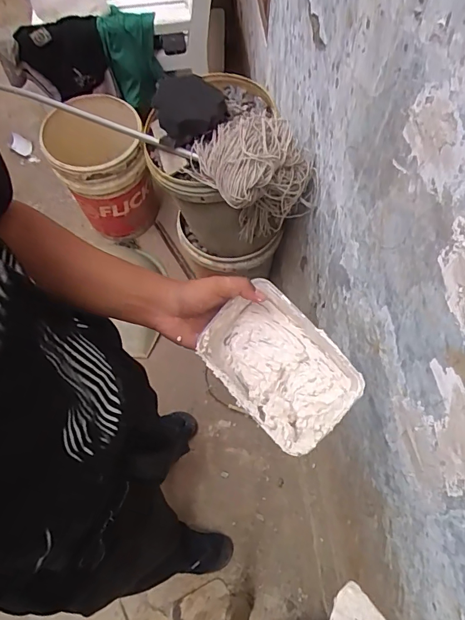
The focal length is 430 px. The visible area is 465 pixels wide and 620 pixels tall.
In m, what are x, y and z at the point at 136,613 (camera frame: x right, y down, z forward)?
(-0.275, 0.870, 1.238)

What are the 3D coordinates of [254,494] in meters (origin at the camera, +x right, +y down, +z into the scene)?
(0.069, 0.578, 1.355)

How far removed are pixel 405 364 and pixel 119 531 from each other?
0.54 meters

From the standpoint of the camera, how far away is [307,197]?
3.210ft

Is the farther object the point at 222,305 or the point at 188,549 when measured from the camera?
the point at 188,549

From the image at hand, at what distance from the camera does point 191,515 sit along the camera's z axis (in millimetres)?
1335

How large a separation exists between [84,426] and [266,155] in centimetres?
59.9

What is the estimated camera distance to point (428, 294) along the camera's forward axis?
0.50 meters

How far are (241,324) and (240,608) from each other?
42.97 inches

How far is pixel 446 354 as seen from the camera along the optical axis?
48.0cm

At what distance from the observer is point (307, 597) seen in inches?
48.33

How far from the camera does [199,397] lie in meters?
1.48

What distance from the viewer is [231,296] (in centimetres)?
47.5

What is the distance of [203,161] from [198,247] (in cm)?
44.8

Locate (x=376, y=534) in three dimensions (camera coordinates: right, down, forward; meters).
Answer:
(0.261, 0.407, 0.784)

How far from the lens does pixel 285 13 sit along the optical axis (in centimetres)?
106.4

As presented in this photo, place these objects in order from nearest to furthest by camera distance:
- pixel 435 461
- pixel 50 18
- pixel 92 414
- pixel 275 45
1. pixel 92 414
2. pixel 435 461
3. pixel 275 45
4. pixel 50 18

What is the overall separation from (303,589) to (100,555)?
3.163 ft

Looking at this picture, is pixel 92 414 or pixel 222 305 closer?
pixel 92 414

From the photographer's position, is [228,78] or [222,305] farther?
[228,78]

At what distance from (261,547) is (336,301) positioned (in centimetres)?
86.2

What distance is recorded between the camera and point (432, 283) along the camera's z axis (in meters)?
0.49

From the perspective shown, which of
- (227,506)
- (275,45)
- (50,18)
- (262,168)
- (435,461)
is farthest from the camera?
(50,18)
